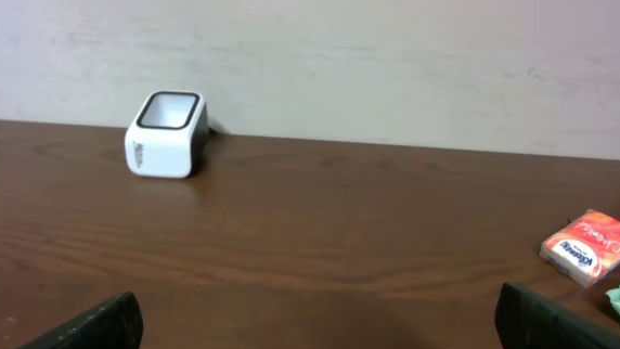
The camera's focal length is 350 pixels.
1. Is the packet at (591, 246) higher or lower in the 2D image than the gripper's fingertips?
In the 2D image, the packet at (591, 246) appears higher than the gripper's fingertips.
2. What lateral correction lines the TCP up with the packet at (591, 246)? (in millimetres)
I'd say 271 mm to the right.
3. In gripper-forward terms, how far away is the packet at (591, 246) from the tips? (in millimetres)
Something like 217 mm.
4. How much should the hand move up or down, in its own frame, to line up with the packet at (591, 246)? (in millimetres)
You'd move 119 mm down.
